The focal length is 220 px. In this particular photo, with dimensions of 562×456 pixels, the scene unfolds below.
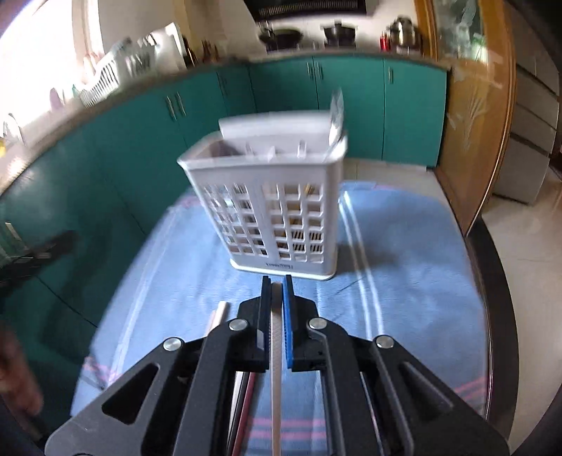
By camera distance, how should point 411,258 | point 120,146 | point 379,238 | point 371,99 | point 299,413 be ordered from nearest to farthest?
point 299,413 → point 411,258 → point 379,238 → point 120,146 → point 371,99

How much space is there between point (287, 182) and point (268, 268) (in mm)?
134

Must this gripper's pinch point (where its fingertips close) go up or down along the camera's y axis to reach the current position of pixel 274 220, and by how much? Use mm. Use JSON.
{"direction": "up", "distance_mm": 43}

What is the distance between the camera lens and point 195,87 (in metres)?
0.744

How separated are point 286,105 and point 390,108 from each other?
0.662 metres

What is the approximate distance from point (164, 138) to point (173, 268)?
58.8 centimetres

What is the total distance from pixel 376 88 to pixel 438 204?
3.525ft

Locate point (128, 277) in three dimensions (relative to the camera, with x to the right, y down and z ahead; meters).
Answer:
(-0.254, 0.085, 0.297)

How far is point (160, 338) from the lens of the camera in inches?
8.53

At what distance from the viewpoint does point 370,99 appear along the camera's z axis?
1047 millimetres

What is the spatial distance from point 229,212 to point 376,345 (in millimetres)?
180

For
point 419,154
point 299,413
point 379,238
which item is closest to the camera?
point 299,413

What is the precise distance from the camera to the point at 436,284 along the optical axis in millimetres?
207

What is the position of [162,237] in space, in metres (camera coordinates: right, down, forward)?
(-0.210, 0.017, 0.354)

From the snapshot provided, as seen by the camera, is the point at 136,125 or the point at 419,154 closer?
the point at 136,125

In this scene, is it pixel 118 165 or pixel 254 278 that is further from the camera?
pixel 118 165

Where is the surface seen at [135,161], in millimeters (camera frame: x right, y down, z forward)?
(-458, -213, 560)

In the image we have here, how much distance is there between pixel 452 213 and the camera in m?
0.921

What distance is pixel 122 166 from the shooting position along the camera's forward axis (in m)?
0.514

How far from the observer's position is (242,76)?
1.063 metres

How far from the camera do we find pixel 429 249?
0.800 feet

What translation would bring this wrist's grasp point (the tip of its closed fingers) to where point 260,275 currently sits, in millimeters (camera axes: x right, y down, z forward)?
(-24, 24, 141)

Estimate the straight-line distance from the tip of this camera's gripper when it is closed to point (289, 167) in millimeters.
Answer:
85

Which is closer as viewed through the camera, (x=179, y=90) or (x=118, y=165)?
(x=118, y=165)

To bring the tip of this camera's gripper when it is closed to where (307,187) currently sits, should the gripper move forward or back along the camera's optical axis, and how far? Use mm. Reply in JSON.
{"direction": "forward", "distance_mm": 36}

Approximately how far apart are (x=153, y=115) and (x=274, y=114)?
901mm

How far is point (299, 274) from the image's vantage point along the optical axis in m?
0.257
